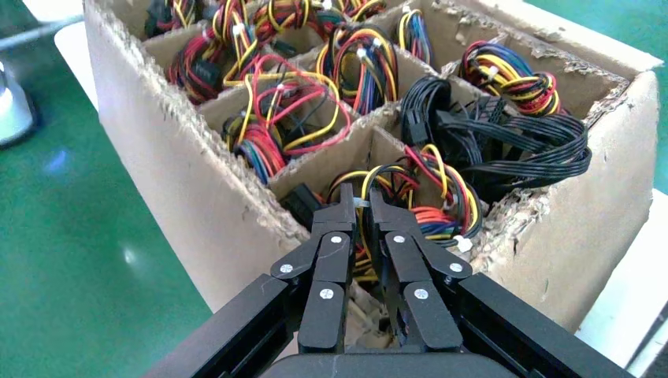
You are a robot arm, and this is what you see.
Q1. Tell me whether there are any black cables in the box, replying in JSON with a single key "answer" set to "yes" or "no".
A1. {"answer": "yes"}

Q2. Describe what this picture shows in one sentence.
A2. A black gripper reaches into a worn cardboard box whose compartments hold bundles of multicolored and black cables.

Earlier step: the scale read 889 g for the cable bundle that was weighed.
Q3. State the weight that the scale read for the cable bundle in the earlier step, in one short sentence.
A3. The scale read 889 g.

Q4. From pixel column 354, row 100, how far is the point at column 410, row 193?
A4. 0.086 m

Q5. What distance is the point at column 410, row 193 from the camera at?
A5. 0.206 m

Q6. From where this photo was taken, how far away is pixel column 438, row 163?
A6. 0.184 m

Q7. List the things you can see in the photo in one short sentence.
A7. A divided cardboard box, bundles of colored and black cables, a black gripper and a green surface are in view.

